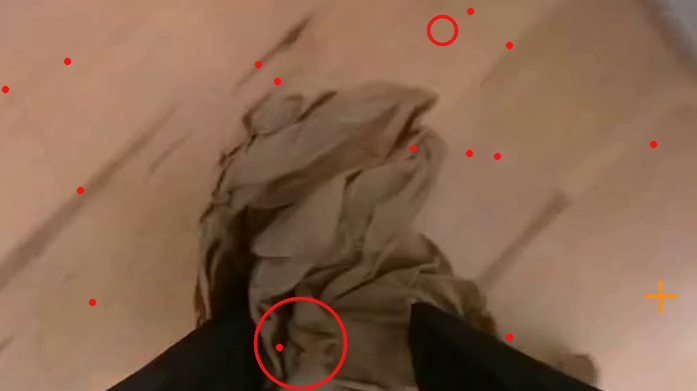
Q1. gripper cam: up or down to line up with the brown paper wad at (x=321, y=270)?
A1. Go up to aim at the brown paper wad at (x=321, y=270).

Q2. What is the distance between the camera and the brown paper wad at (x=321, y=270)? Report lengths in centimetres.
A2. 11 centimeters, roughly.

